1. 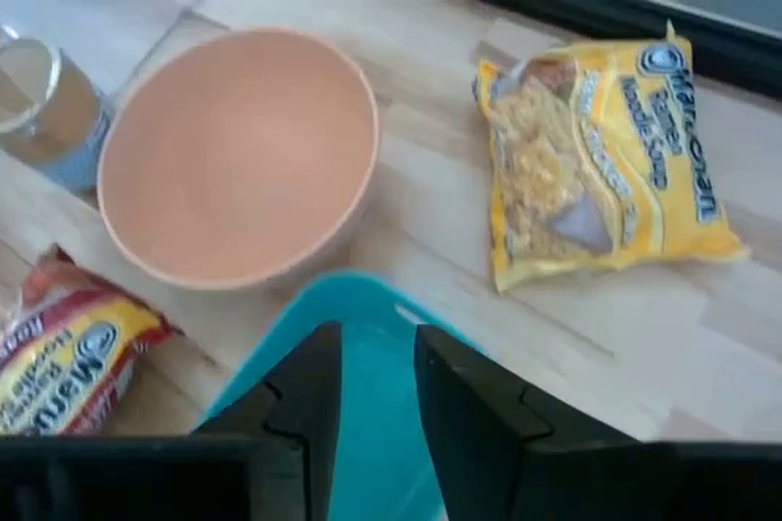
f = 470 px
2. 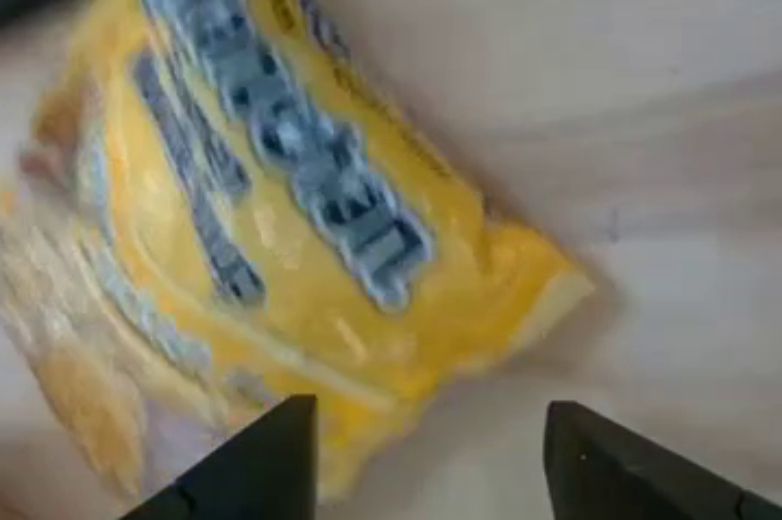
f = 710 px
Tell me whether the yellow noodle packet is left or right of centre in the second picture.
Left.
